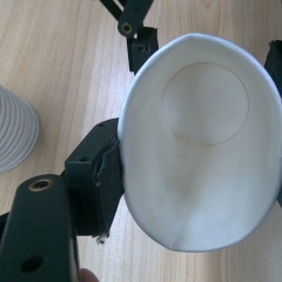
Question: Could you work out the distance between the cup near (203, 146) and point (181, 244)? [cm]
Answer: About 7.2 cm.

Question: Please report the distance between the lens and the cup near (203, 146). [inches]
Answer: It's 6.0 in away.

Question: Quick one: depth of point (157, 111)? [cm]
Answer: About 14.0 cm from the camera.

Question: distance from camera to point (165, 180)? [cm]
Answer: 12.1 cm, roughly.

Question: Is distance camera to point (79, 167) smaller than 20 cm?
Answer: Yes.

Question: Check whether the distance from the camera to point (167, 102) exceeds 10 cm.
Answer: Yes.

